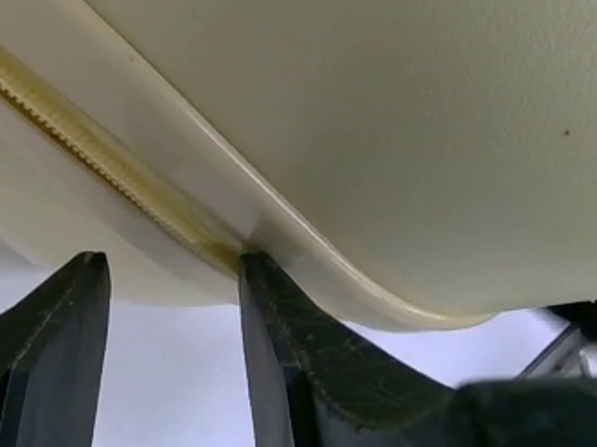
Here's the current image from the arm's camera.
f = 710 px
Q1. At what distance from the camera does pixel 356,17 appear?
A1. approx. 117 mm

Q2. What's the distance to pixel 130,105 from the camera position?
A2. approx. 135 mm

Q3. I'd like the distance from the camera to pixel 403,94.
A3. approx. 128 mm

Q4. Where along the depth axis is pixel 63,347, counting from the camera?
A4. approx. 101 mm

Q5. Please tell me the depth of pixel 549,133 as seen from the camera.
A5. approx. 131 mm

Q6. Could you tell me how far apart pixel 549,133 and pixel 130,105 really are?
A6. approx. 78 mm

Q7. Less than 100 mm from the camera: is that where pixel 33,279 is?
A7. no

